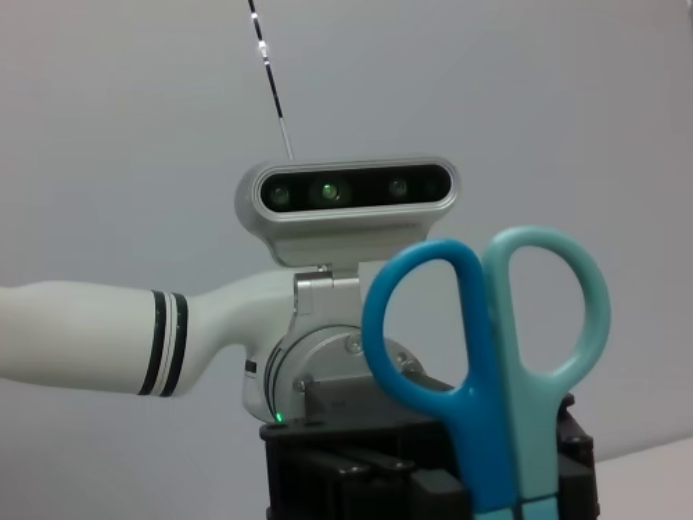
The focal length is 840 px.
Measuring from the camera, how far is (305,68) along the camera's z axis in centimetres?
78.7

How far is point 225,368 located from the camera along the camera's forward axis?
804mm

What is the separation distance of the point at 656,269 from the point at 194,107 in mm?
466

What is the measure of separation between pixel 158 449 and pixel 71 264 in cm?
19.6

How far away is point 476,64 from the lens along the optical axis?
795 mm

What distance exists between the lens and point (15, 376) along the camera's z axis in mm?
403

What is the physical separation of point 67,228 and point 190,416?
0.702ft

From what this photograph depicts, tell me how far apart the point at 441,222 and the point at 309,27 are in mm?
223

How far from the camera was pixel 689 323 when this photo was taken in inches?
32.59

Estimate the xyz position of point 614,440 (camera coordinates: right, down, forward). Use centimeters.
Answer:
(26.0, 17.5, 83.3)

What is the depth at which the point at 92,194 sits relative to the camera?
781mm

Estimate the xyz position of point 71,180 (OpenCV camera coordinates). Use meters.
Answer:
(-0.257, -0.074, 0.779)

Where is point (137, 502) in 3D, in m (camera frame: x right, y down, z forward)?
(-0.200, 0.233, 0.808)

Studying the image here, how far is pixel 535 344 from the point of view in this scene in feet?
2.696

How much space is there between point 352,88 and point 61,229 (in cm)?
30.4

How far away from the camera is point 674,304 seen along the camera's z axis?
0.825m

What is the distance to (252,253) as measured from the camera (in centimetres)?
79.7

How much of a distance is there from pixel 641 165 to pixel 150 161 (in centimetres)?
46.4
